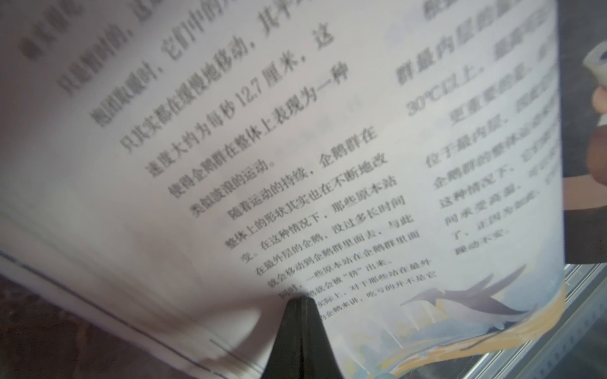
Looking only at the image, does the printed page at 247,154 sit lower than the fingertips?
No.

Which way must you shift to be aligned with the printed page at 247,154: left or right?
Left.

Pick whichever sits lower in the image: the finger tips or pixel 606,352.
Pixel 606,352.

